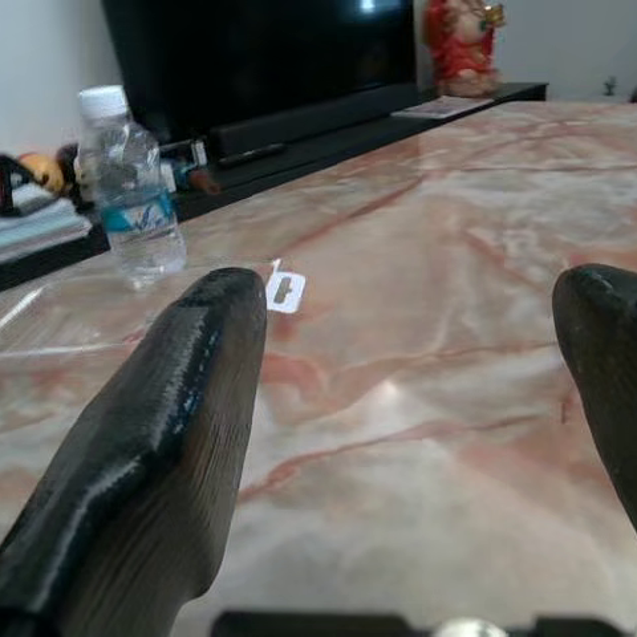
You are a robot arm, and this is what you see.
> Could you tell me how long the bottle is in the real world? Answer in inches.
Approximately 5.2 inches.
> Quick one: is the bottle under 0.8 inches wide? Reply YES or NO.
NO
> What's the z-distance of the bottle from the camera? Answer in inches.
14.2 inches or so.
